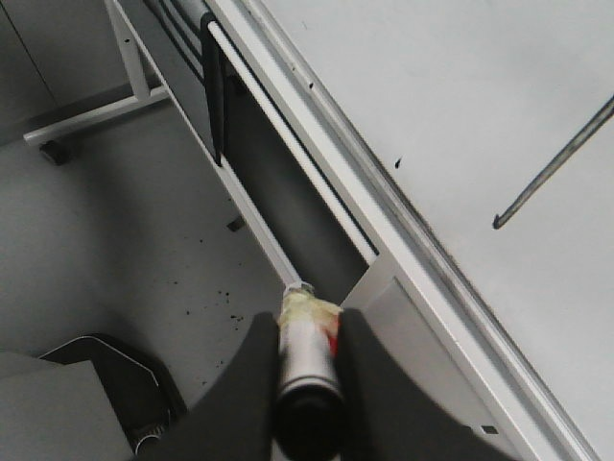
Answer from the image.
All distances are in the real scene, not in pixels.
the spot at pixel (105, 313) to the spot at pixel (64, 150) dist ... 42cm.
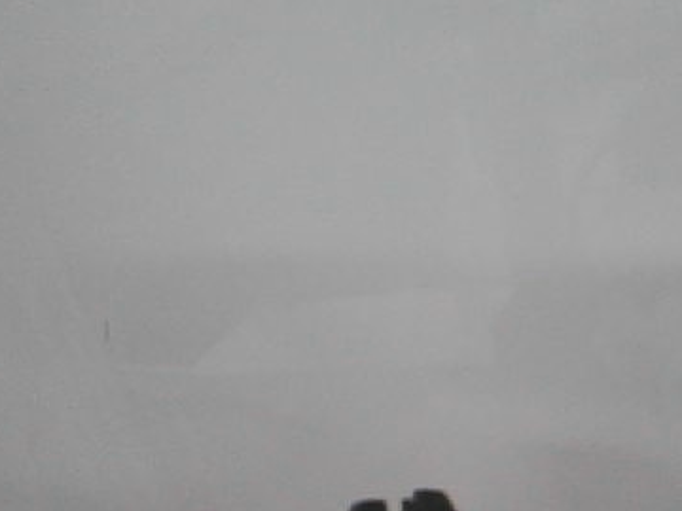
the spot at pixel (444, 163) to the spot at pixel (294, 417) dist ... 8cm.
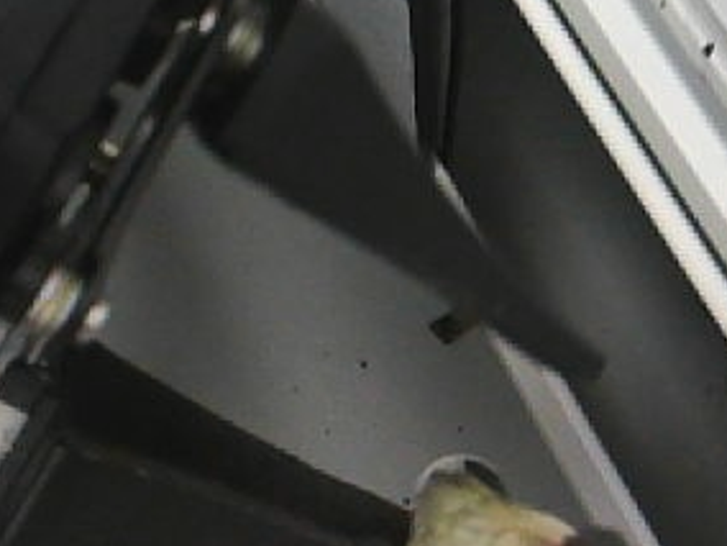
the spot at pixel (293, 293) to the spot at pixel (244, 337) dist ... 6cm.
